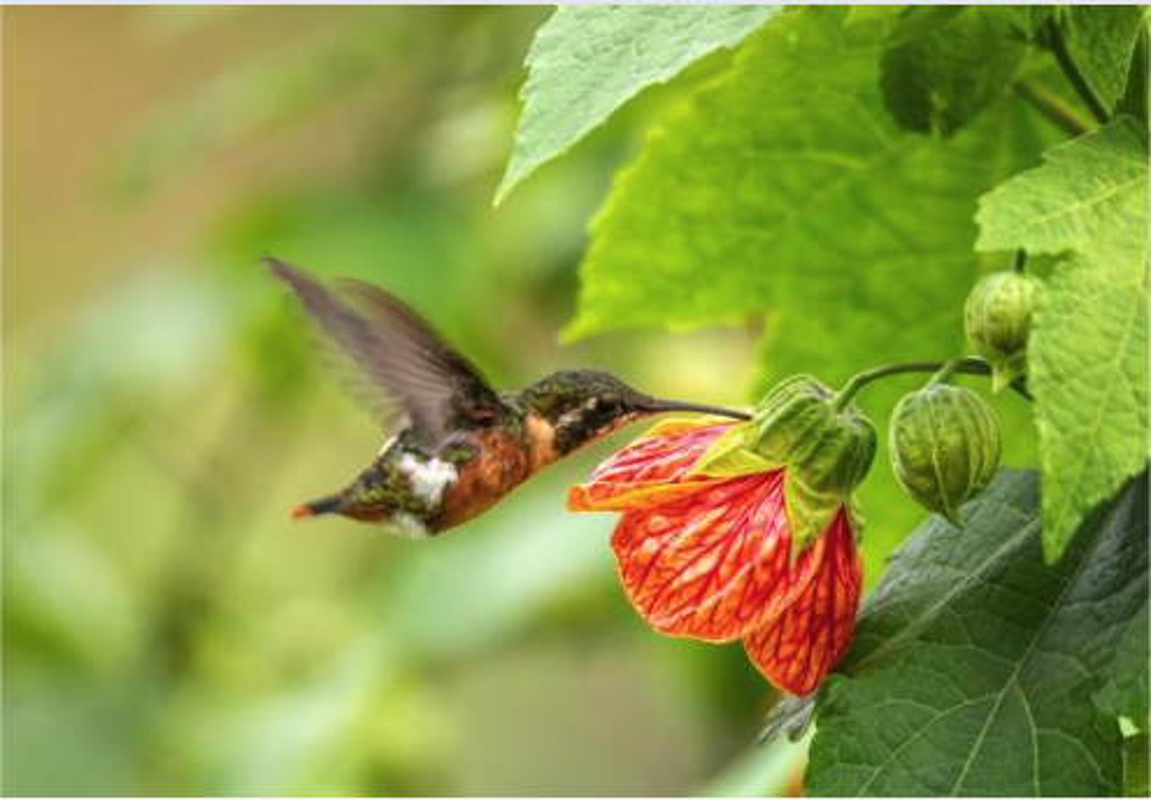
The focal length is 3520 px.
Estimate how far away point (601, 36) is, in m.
0.477
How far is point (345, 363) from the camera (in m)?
0.576
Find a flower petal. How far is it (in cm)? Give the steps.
Location: (712, 559)
Opposite edges: (622, 582), (789, 540)
Size in the image = √((789 − 622)² + (582 − 540)²) = 172 px
Actual size ≈ 2.4 cm
Distance from the camera = focal length × actual size / size in the image = 3520 × 2.4 / 172 = 49.1 cm
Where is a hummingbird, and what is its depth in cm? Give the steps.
Location: (452, 412)
Opposite edges: (266, 263), (745, 417)
Size in the image = √((745 − 266)² + (417 − 263)²) = 503 px
Actual size ≈ 8.0 cm
Distance from the camera = focal length × actual size / size in the image = 3520 × 8.0 / 503 = 56.0 cm
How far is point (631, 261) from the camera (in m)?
0.585
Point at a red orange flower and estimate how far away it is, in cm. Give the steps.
Location: (726, 554)
Opposite edges: (608, 461), (845, 650)
Size in the image = √((845 − 608)² + (650 − 461)²) = 303 px
Actual size ≈ 4.2 cm
Distance from the camera = focal length × actual size / size in the image = 3520 × 4.2 / 303 = 48.8 cm
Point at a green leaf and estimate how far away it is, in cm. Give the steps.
Location: (801, 208)
Opposite edges: (587, 259), (1047, 138)
Size in the image = √((1047 − 587)² + (259 − 138)²) = 476 px
Actual size ≈ 7.7 cm
Distance from the camera = focal length × actual size / size in the image = 3520 × 7.7 / 476 = 56.9 cm
